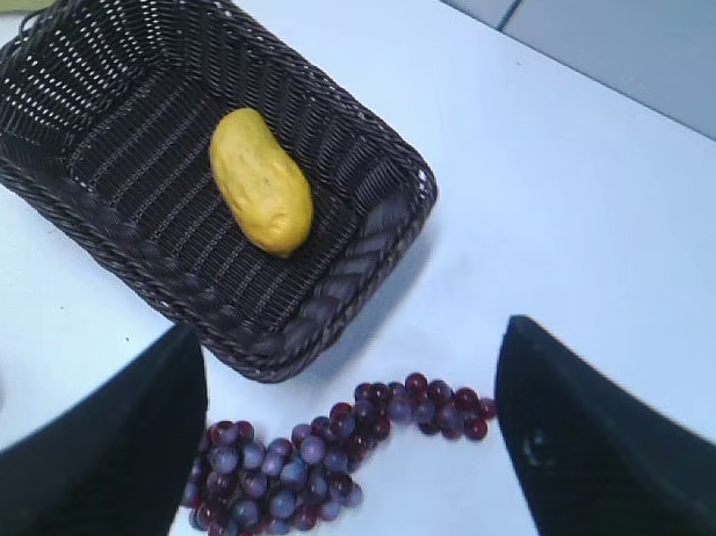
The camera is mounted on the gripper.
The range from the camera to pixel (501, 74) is 534mm.
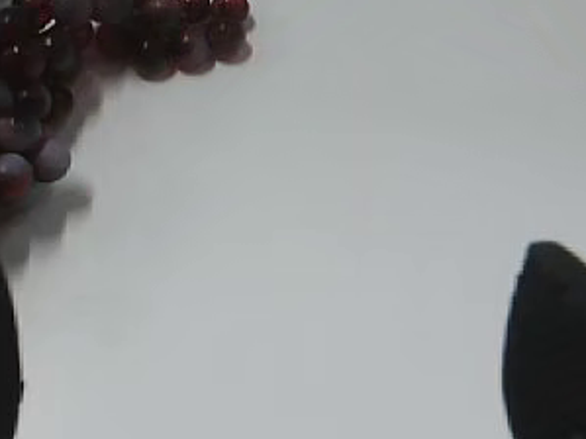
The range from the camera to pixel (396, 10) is 460mm.
